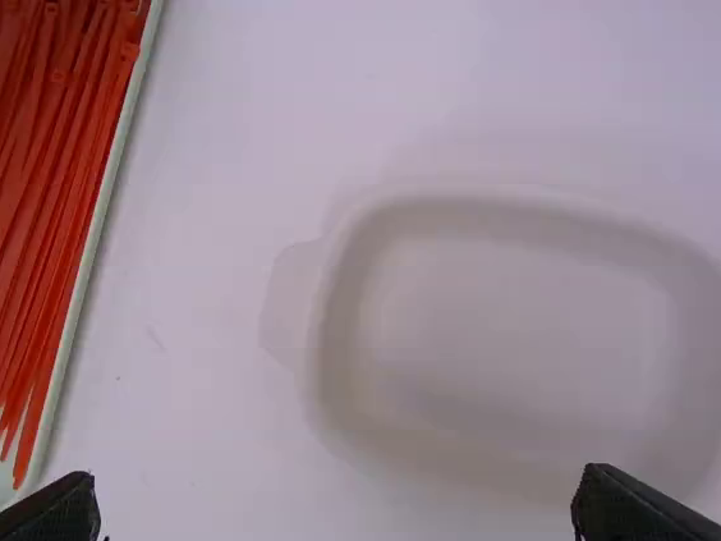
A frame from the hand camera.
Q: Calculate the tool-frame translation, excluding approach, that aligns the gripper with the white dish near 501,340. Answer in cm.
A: To center the white dish near 501,340 on the tool axis, the gripper moves 8.5 centimeters to the right and 5.5 centimeters down.
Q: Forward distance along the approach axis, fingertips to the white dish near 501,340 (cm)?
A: The approach-axis offset between the TCP and the white dish near 501,340 is 15.9 centimeters.
